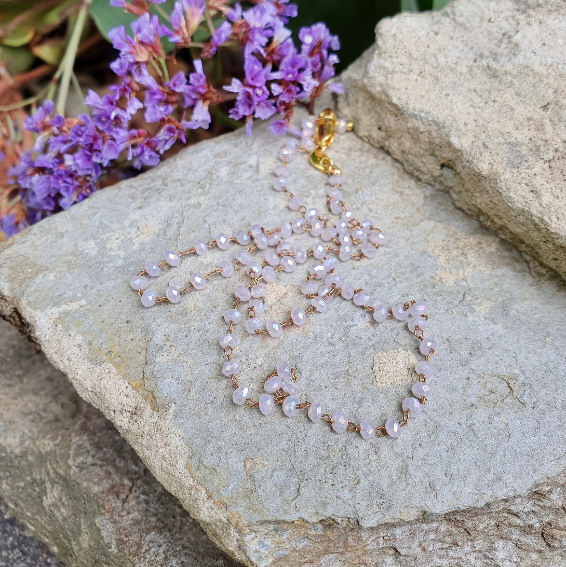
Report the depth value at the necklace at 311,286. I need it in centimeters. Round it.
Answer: 20 cm
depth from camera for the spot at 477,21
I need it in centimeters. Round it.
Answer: 21 cm
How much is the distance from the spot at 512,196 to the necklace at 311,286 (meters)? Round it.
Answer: 0.05 m
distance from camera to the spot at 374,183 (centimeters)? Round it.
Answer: 21 cm
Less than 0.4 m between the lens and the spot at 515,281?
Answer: yes
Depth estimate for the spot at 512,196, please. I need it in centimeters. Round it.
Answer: 19 cm
